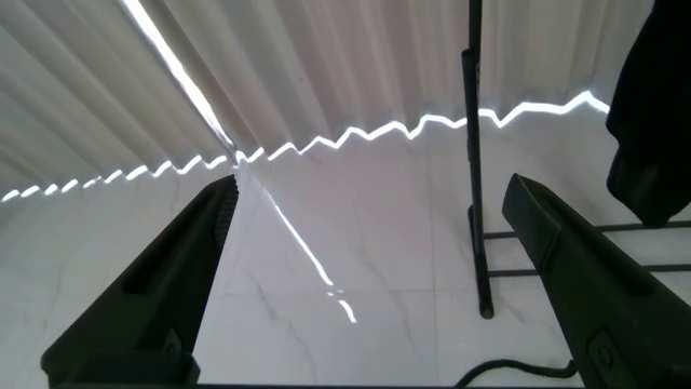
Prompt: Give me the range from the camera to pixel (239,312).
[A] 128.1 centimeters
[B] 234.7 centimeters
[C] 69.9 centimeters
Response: [A]

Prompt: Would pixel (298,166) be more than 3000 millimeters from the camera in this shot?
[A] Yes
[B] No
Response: [B]

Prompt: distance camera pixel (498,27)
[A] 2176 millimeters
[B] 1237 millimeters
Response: [B]

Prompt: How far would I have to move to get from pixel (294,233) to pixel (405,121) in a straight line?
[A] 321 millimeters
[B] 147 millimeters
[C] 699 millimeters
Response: [C]

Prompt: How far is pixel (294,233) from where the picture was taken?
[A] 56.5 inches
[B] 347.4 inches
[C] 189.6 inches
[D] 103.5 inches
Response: [A]

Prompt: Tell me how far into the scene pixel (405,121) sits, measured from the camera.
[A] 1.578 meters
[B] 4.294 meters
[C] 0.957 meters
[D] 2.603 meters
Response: [A]

